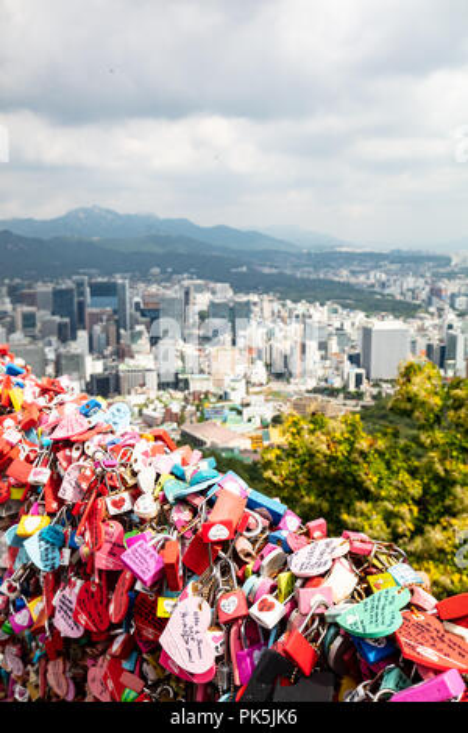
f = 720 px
1. Measure the width of the red padlock @ (231, 599) from the image. In inches, please.
Approx. 1.2 inches.
2. Please work out how wide the pink padlock @ (144, 562) is. In inches, please.
Approx. 1.9 inches.
3. What's the end-to-end length of the red padlock @ (231, 599) (inches)?
Approx. 2.5 inches.
